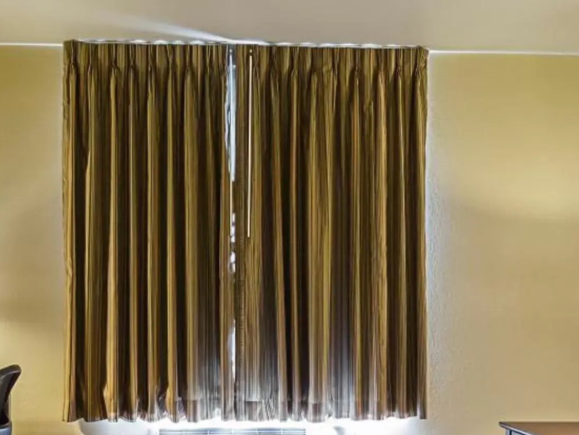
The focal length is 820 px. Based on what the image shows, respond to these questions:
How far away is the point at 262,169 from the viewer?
14.0ft

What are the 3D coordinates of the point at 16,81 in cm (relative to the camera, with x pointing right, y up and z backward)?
(-142, 69, -436)

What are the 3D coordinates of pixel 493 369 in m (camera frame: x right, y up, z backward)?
(1.10, -0.83, -4.37)

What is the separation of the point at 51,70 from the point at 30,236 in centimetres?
87

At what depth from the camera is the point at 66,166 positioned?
4.20 meters

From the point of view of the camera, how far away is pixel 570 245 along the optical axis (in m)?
4.48

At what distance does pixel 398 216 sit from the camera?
4.32 meters

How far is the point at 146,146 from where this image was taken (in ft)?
13.9

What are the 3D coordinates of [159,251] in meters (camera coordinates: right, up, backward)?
(-0.67, -0.18, -4.18)

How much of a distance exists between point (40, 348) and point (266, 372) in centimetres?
118

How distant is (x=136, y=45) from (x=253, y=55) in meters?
0.60

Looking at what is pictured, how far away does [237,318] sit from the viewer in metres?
4.19

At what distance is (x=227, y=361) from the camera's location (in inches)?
163

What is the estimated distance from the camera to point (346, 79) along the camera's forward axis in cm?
439

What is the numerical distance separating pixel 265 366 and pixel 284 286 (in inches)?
16.8

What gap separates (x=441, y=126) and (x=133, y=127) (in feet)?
5.35

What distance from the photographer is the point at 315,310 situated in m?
4.19

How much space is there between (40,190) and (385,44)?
1.95 metres
